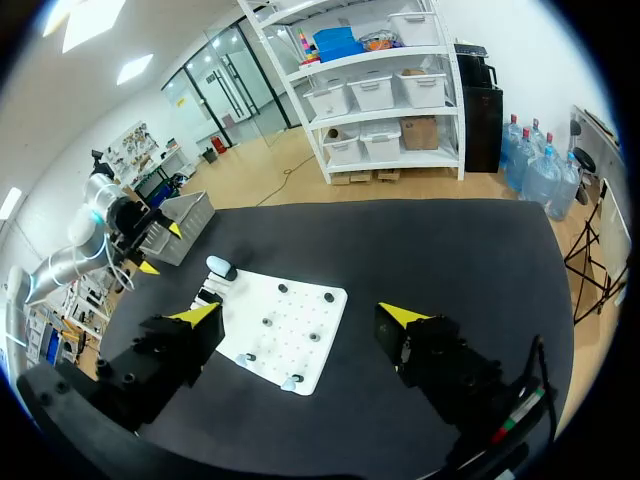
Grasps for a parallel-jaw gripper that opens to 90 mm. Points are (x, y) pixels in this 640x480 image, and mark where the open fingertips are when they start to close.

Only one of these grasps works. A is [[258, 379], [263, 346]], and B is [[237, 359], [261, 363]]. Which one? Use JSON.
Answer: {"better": "B", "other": "slips"}

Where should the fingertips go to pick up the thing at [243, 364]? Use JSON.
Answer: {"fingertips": [[245, 373], [252, 347]]}

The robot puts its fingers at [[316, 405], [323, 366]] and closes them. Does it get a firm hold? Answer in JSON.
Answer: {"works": false, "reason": "misses"}

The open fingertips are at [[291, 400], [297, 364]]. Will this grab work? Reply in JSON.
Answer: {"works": true}

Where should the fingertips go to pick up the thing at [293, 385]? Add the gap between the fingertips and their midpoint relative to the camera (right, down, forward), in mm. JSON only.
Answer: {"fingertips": [[283, 380], [310, 384]], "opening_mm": 37, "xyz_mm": [-13, 184, 213]}

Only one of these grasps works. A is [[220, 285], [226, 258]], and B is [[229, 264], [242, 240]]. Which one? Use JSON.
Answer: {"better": "A", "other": "finger_hits_object"}

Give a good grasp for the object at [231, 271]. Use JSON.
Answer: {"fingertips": [[218, 282], [230, 261]]}

